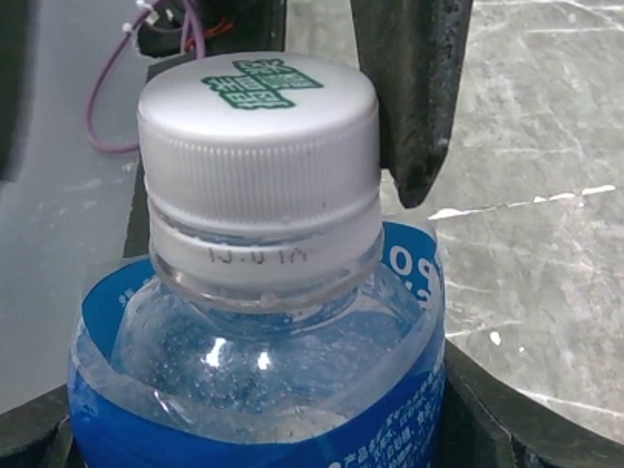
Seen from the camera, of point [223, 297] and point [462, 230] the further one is point [462, 230].
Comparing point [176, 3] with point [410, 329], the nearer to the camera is point [410, 329].
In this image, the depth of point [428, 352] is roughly 8.6 centimetres.
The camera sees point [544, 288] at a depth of 33.8 centimetres.
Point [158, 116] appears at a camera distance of 6.7 centimetres.
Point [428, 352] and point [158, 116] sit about 4.9 centimetres from each other.
